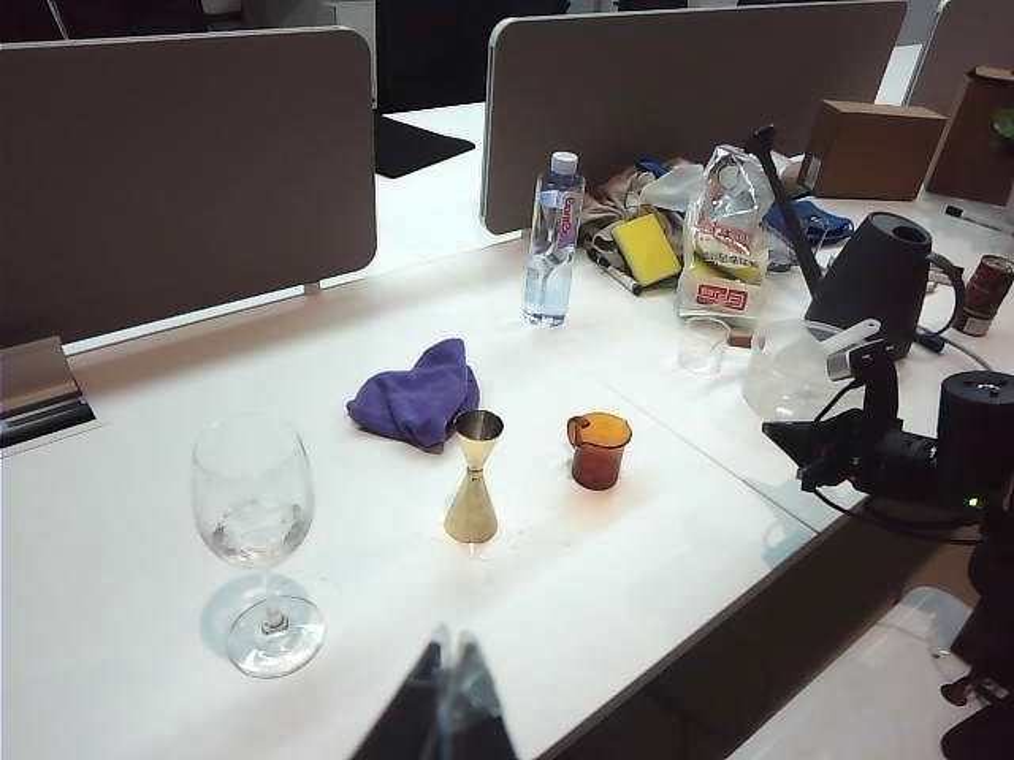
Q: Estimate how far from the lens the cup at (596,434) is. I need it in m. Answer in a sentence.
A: The z-distance from the camera to the cup at (596,434) is 0.748 m.
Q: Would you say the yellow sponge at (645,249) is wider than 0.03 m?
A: yes
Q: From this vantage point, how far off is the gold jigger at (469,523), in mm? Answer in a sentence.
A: Looking through the camera, the gold jigger at (469,523) is about 674 mm away.
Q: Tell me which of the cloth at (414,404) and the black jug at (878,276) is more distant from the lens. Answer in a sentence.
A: Of the cloth at (414,404) and the black jug at (878,276), the one with the larger depth is the black jug.
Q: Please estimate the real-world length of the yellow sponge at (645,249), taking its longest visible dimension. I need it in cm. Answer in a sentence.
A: The length of the yellow sponge at (645,249) is about 10.4 cm.
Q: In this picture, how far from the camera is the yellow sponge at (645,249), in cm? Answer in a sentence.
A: The range from the camera to the yellow sponge at (645,249) is 111.7 cm.
